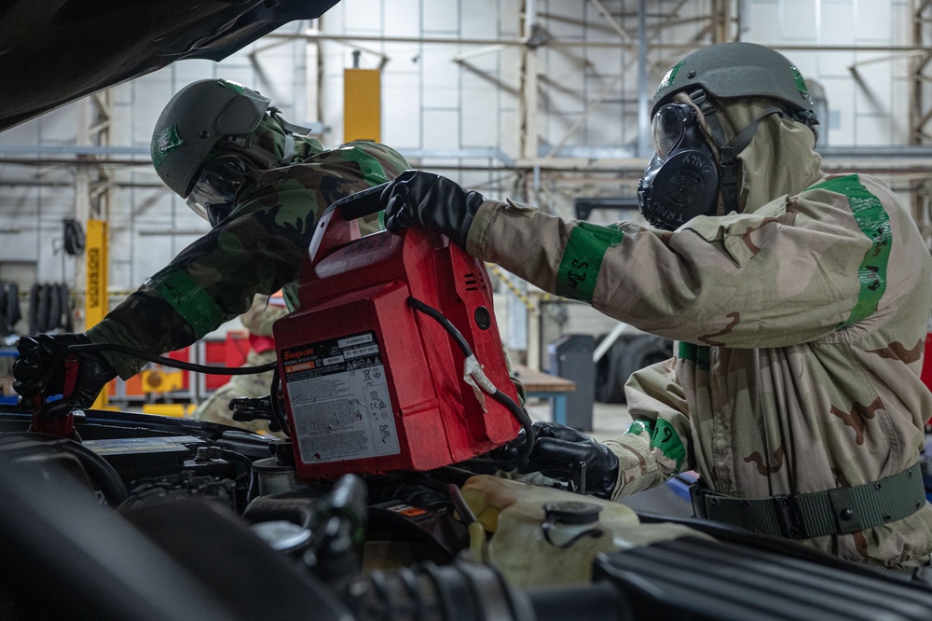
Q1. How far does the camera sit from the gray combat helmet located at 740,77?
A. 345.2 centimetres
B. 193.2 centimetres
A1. B. 193.2 centimetres

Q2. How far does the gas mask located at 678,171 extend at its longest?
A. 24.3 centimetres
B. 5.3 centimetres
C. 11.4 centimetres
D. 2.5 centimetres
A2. A. 24.3 centimetres

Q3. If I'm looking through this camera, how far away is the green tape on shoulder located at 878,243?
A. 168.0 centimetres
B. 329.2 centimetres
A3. A. 168.0 centimetres

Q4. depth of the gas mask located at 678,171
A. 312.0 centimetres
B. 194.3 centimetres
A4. B. 194.3 centimetres

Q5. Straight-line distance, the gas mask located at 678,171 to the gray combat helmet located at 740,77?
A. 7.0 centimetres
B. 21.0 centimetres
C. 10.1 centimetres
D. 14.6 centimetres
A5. B. 21.0 centimetres

